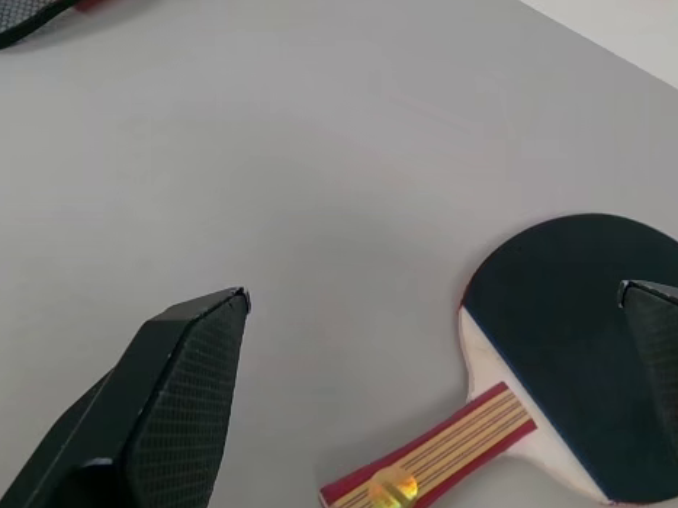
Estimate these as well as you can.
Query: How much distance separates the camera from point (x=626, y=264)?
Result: about 293 millimeters
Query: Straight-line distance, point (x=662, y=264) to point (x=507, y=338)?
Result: about 105 millimeters
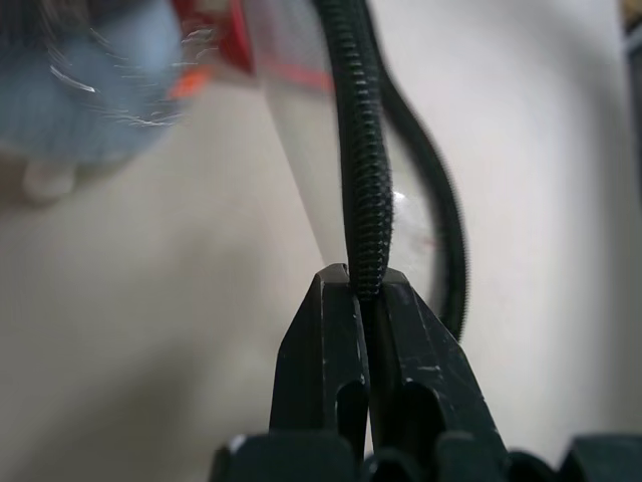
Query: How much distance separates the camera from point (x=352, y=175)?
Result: about 68 millimeters
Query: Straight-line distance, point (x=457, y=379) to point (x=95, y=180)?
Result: about 144 millimeters
